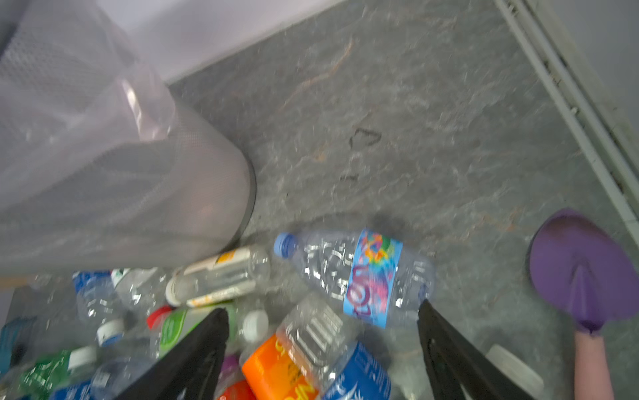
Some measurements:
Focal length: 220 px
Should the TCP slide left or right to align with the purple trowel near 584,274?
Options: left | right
right
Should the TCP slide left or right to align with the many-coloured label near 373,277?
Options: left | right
right
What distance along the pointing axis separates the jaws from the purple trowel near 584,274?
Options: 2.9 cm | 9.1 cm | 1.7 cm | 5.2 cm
9.1 cm
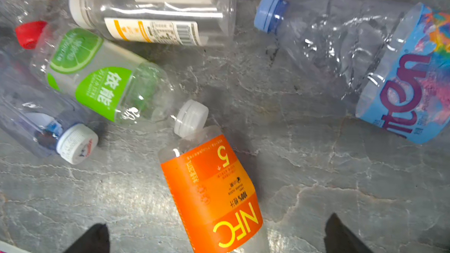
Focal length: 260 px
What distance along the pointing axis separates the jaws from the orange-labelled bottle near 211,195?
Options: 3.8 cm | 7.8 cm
7.8 cm
